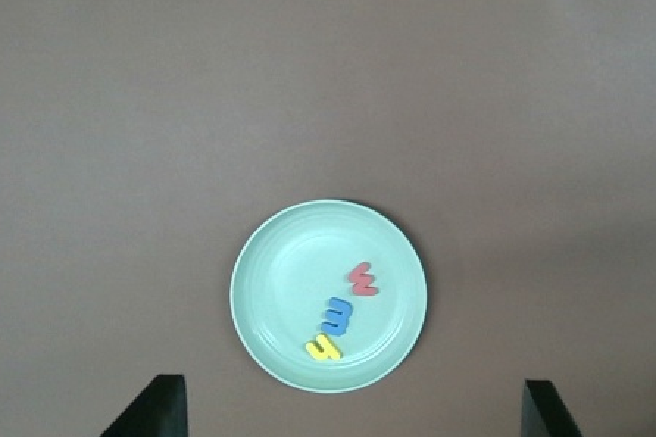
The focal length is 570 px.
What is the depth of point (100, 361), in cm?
60.2
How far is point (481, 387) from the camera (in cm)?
61.1
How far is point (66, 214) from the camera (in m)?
0.59
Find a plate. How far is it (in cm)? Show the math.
Position in the image: (293, 283)
Opposite edges: (230, 296), (425, 296)
Size in pixels = 425 - 230 = 195 px
Real size: about 19.9 cm
Distance = focal length * real size / size in pixels = 570 * 19.9 / 195 = 58.2 cm
